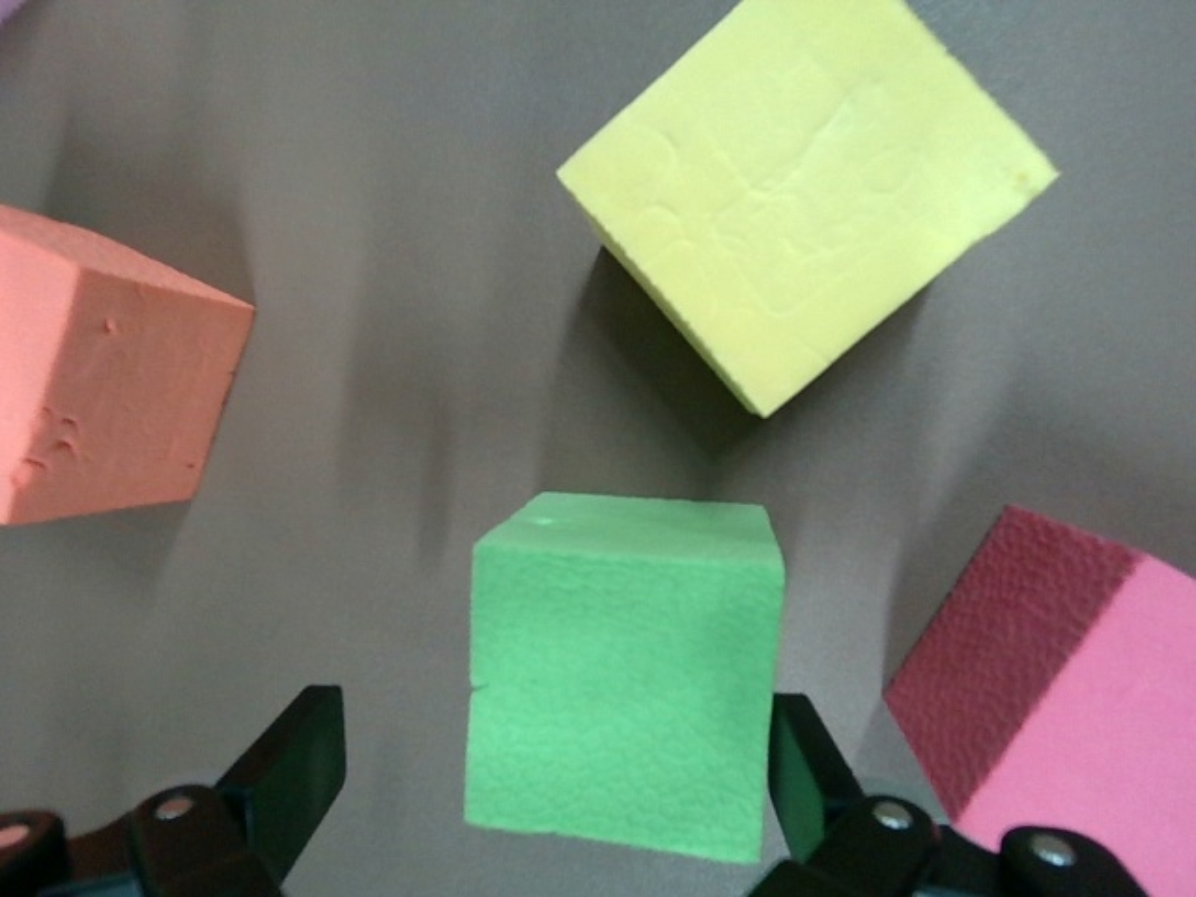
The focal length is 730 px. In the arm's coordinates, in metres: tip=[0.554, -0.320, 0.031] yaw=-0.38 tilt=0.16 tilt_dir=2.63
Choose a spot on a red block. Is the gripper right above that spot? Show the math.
Red block: pixel (1066, 694)
Where the gripper would land: (558, 730)
Offset right in the picture ≈ 0.097 m
Offset up in the picture ≈ 0.021 m
Picture right, in the arm's axes = (cos(yaw), sin(yaw)) = (cos(-0.38), sin(-0.38)) = (0.929, -0.371)
Picture up, in the arm's axes = (-sin(yaw), cos(yaw)) = (0.371, 0.929)
Move = offset right · picture right + offset up · picture up = 0.097 · (0.929, -0.371) + 0.021 · (0.371, 0.929) = (0.098, -0.016) m
Goal = tip + move = (0.554, -0.320) + (0.098, -0.016) = (0.652, -0.336) m
Distance to move = √(0.098² + (-0.016)²) = 0.099 m
Lined up (within 0.02 m)? 0.099 ≥ 0.02, so no
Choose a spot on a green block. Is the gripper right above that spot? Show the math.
Green block: pixel (621, 675)
Where the gripper would land: (558, 730)
Offset right in the picture ≈ 0.017 m
Offset up in the picture ≈ 0.021 m
Picture right, in the arm's axes = (cos(yaw), sin(yaw)) = (cos(-0.38), sin(-0.38)) = (0.929, -0.371)
Picture up, in the arm's axes = (-sin(yaw), cos(yaw)) = (0.371, 0.929)
Move = offset right · picture right + offset up · picture up = 0.017 · (0.929, -0.371) + 0.021 · (0.371, 0.929) = (0.024, 0.013) m
Goal = tip + move = (0.554, -0.320) + (0.024, 0.013) = (0.578, -0.307) m
Distance to move = √(0.024² + 0.013²) = 0.027 m
Lined up (within 0.02 m)? 0.027 ≥ 0.02, so no
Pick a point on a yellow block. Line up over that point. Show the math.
Yellow block: pixel (808, 187)
Where the gripper would land: (558, 730)
Offset right in the picture ≈ 0.053 m
Offset up in the picture ≈ 0.110 m
Picture right, in the arm's axes = (cos(yaw), sin(yaw)) = (cos(-0.38), sin(-0.38)) = (0.929, -0.371)
Picture up, in the arm's axes = (-sin(yaw), cos(yaw)) = (0.371, 0.929)
Move = offset right · picture right + offset up · picture up = 0.053 · (0.929, -0.371) + 0.110 · (0.371, 0.929) = (0.090, 0.083) m
Goal = tip + move = (0.554, -0.320) + (0.090, 0.083) = (0.644, -0.237) m
Distance to move = √(0.090² + 0.083²) = 0.122 m
Lined up to begin with (within 0.02 m)? 0.122 ≥ 0.02, so no
